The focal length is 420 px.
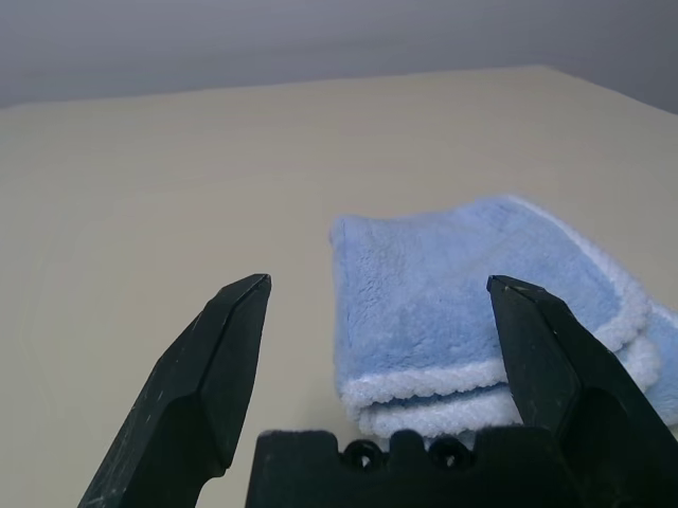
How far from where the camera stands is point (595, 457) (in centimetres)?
7.3

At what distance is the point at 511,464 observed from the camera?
5.7 cm

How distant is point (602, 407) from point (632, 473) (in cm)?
1.1

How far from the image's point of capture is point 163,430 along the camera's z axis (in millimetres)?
69

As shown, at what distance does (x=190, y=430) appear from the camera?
0.248 feet

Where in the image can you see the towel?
[477,318]

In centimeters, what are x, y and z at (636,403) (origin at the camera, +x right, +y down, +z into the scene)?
(5.1, 2.5, 7.0)

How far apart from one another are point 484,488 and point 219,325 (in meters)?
0.058

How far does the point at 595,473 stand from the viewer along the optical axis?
0.072 meters

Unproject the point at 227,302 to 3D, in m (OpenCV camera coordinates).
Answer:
(-0.025, 0.011, 0.098)

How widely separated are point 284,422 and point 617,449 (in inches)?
5.13

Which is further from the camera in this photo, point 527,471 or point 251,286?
point 251,286

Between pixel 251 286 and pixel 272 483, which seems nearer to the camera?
pixel 272 483

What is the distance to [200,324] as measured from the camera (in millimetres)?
90

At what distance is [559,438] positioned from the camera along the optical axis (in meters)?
0.078

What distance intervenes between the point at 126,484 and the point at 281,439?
0.078ft

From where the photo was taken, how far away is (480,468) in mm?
57

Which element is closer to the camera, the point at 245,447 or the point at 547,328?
the point at 547,328
